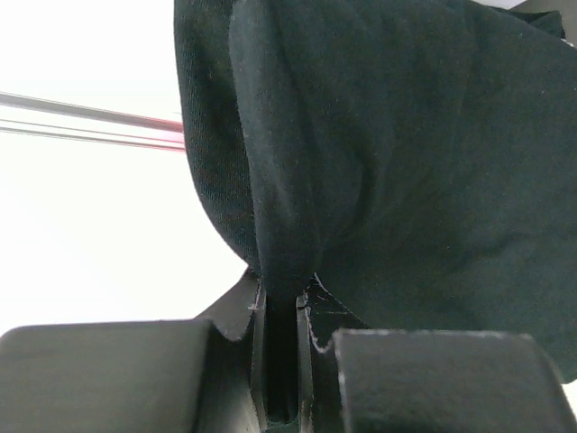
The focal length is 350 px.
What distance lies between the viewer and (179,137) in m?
0.330

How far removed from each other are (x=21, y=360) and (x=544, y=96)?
0.253 metres

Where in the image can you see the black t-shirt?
(406, 162)

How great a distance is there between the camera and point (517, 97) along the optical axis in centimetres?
19.8

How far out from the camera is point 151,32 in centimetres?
21.4

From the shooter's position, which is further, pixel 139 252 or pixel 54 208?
pixel 139 252

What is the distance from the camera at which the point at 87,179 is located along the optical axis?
274 mm

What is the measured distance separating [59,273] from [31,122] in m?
0.108

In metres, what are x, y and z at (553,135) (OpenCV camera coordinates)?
(0.154, -0.049, 0.204)

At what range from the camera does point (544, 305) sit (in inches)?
8.49

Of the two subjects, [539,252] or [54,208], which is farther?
[54,208]

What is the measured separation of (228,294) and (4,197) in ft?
0.729

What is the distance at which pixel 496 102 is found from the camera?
0.651 feet

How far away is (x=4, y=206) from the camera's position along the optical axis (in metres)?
0.232

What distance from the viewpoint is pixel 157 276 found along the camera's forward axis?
30.2cm

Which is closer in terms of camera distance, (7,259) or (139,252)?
(7,259)

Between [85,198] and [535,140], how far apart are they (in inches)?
12.26

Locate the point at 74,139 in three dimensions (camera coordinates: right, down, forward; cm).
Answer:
(-16.6, -6.2, 26.9)
